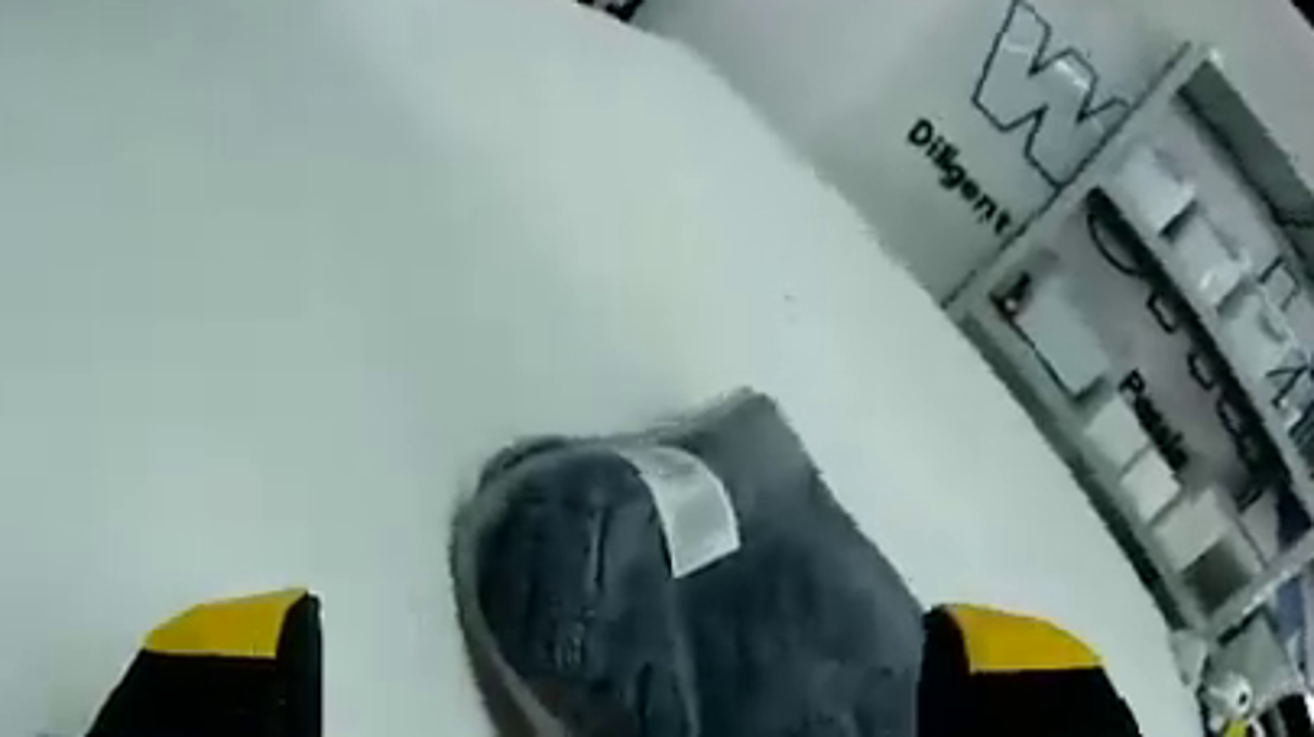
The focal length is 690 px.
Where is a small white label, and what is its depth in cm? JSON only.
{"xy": [702, 527], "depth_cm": 20.4}
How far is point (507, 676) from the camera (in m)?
0.148
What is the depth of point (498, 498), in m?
0.185
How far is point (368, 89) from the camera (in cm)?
32.9
